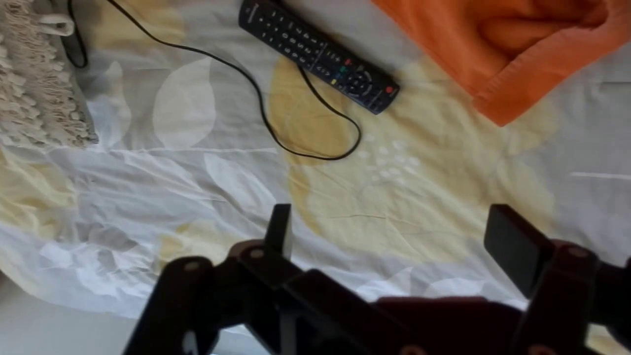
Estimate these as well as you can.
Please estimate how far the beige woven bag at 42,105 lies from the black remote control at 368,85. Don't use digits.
Forty-three centimetres
